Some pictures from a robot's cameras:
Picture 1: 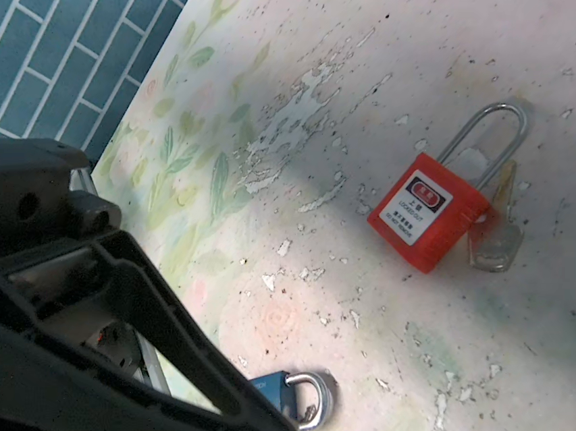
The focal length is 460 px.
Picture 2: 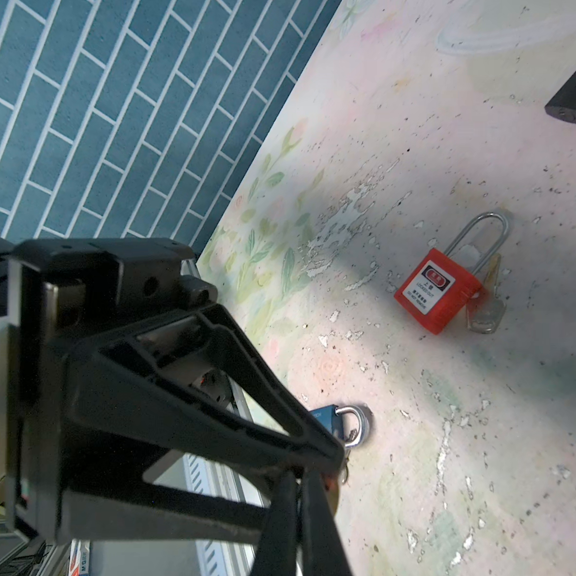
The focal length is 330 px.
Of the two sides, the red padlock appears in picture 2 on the right.
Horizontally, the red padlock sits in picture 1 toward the right.
